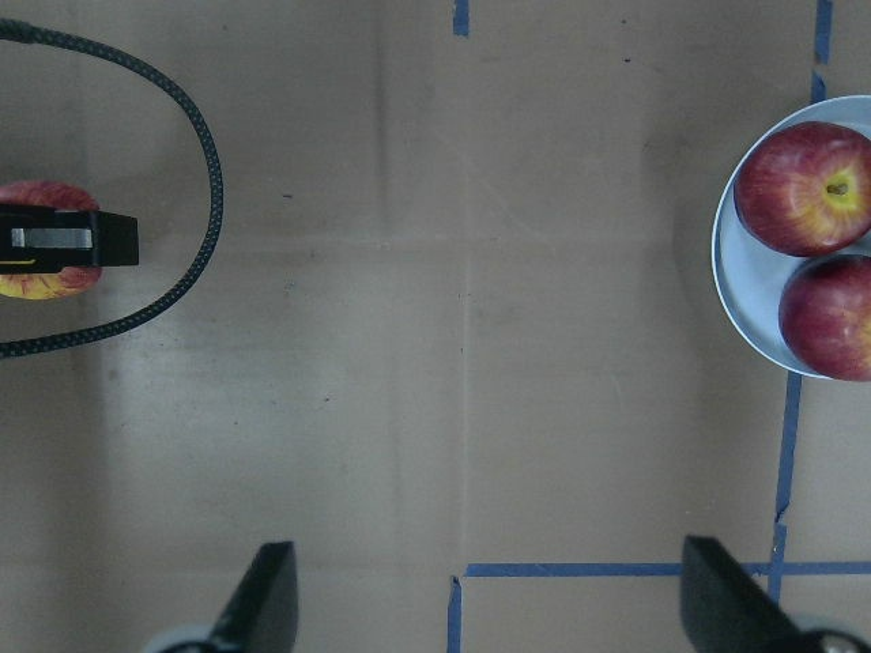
Horizontal alignment with the darker red apple at pixel [826, 295] requires moving which way, left or right?
A) right
B) left
Answer:
A)
Up or down in the image to point at the darker red apple at pixel [826, 295]?
A) up
B) down
Answer:
A)
Please estimate how far the darker red apple at pixel [826, 295] lies ahead of the gripper tips along its pointing axis.
A) 358 millimeters
B) 231 millimeters
Answer:
B)
